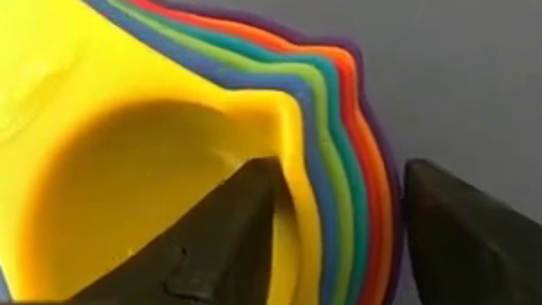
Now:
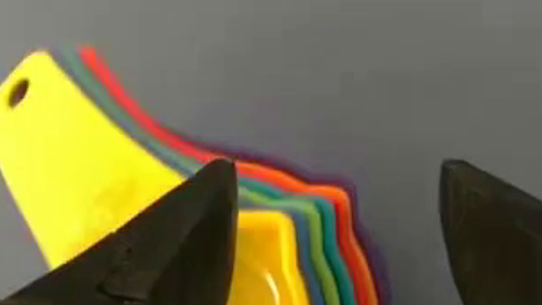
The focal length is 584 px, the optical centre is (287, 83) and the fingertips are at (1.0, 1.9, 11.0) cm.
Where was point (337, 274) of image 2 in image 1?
[344, 157]
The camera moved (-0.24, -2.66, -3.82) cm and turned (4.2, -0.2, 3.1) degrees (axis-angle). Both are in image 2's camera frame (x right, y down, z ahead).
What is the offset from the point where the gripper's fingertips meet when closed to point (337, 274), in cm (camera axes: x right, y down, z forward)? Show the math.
Match in image 1: (344, 157)
Lens distortion: small
Without the rotation = (344, 157) rotated by (-4.2, 0.2, -3.1) degrees = (352, 198)
Disparity in y = 198 - 274 = -76 px
Pixels from centre = 198 - 83 = 115 px
Depth = (focal length * move down - pixels from centre * move ahead) / disparity = (584 * (-2.66) - 115 * (-3.82)) / (-76) = (-1553.44 - (-439.3)) / (-76) = -1114.14 / (-76) = 14.7 cm
Right of the camera = (x - centre x) * depth / focal length = (337 - 287) * 14.7 / 584 = 1.3 cm
Down from the camera = (y - centre y) * depth / focal length = (274 - 83) * 14.7 / 584 = 4.8 cm
From the fingertips = (right, down, depth) - fingertips = (1.3, 4.8, 14.7) - (1.0, 1.9, 11.0) = (0.3, 2.9, 3.7) cm
Would the fingertips close on that exact spot? no
